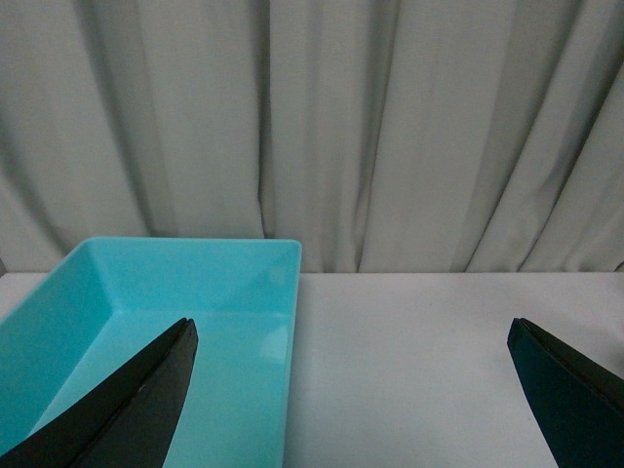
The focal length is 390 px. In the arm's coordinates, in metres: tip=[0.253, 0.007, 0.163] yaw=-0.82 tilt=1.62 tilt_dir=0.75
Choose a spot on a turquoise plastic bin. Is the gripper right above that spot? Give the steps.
Turquoise plastic bin: pixel (118, 290)
Going straight down, the gripper lands: below the picture
Gap right in the picture ≈ -0.232 m
Gap up in the picture ≈ 0.301 m
Picture right, in the arm's axes = (cos(yaw), sin(yaw)) = (cos(-0.82), sin(-0.82)) = (0.682, -0.731)
Picture up, in the arm's axes = (-sin(yaw), cos(yaw)) = (0.731, 0.682)
Move = gap right × picture right + gap up × picture up = -0.232 × (0.682, -0.731) + 0.301 × (0.731, 0.682) = (0.062, 0.375) m
New position = tip + move = (0.253, 0.007) + (0.062, 0.375) = (0.315, 0.382) m
Distance to move = √(0.062² + 0.375²) = 0.380 m
Lined up (within 0.02 m)? 0.380 ≥ 0.02, so no
